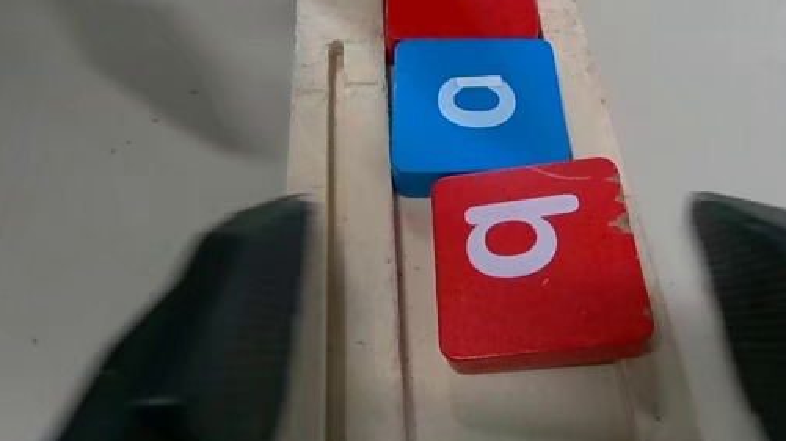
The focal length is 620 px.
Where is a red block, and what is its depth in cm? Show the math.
Position in the image: (538, 272)
Edge pixels: (436, 281), (635, 255)
Span in the image = sqrt((635 - 436)**2 + (281 - 255)**2) = 201 px
Actual span ~ 3.0 cm
Distance from the camera = focal length * actual span / span in the image = 620 * 3.0 / 201 = 9.3 cm
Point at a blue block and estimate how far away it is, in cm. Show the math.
Position in the image: (476, 102)
Edge pixels: (393, 122), (559, 94)
Span in the image = sqrt((559 - 393)**2 + (122 - 94)**2) = 168 px
Actual span ~ 3.1 cm
Distance from the camera = focal length * actual span / span in the image = 620 * 3.1 / 168 = 11.4 cm
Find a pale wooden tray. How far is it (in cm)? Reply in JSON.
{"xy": [393, 440], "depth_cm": 8.6}
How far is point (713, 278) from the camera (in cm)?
9.2
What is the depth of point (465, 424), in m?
0.088
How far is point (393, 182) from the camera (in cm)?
11.0
